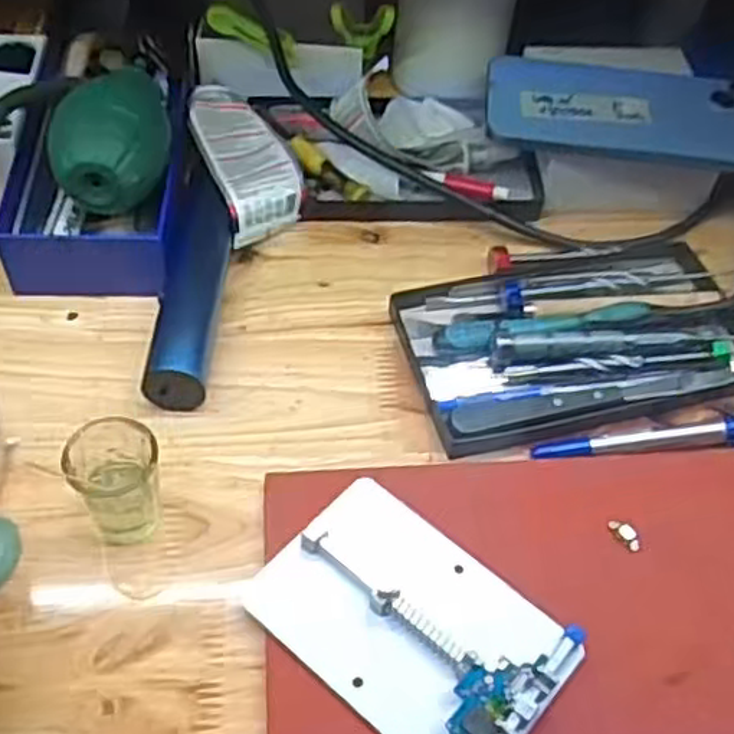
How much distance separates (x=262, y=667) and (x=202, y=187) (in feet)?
0.837

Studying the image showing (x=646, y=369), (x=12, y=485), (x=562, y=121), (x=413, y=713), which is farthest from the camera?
(x=562, y=121)

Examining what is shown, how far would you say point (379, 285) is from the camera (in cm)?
48.3

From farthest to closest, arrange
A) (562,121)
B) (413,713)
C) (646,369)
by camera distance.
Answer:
(562,121), (646,369), (413,713)

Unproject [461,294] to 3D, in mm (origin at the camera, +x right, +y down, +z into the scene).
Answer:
(50, -38, 472)

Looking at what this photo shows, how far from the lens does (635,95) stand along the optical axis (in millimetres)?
503

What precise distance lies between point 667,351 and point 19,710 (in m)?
0.333

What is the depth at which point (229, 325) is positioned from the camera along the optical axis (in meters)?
0.459

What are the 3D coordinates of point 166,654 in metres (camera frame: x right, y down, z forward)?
(-0.080, 0.115, 0.353)

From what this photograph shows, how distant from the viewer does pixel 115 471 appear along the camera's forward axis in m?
0.375

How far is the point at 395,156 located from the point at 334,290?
85 millimetres

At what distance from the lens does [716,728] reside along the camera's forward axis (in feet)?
1.106

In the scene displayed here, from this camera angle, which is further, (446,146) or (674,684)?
(446,146)

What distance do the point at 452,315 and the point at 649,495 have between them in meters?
0.138

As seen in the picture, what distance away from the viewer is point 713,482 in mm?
404

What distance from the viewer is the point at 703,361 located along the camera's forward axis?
438 mm

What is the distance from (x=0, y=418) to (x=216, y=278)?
0.402ft

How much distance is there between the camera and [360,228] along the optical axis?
0.509 m

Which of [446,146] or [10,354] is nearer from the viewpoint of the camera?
[10,354]

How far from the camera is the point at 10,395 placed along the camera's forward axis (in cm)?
42.6

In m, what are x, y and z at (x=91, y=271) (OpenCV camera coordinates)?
(-0.138, -0.048, 0.446)

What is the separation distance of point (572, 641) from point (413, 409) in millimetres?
135

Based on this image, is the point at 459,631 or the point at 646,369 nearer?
the point at 459,631
